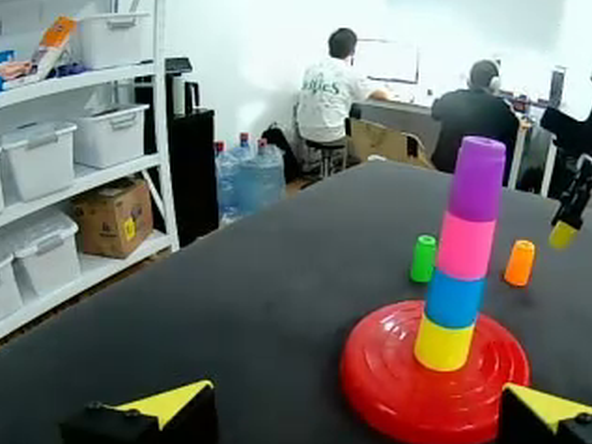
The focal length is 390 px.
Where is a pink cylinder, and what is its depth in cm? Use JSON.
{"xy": [464, 247], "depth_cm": 26.5}
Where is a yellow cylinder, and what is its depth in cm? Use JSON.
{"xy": [443, 347], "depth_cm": 30.6}
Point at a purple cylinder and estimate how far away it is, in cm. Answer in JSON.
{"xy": [477, 189], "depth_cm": 24.7}
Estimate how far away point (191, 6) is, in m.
1.828
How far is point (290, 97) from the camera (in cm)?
281.0
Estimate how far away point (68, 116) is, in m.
1.415
